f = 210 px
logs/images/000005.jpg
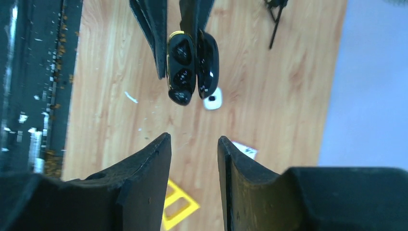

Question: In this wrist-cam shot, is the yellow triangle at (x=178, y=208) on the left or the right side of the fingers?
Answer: From the hand's current position, the yellow triangle at (x=178, y=208) is to the left.

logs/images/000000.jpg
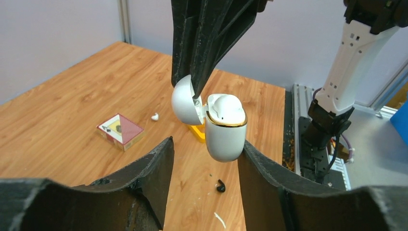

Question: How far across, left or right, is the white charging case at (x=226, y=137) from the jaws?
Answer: The sideways correction needed to align the end effector with the white charging case at (x=226, y=137) is 1.1 cm to the right.

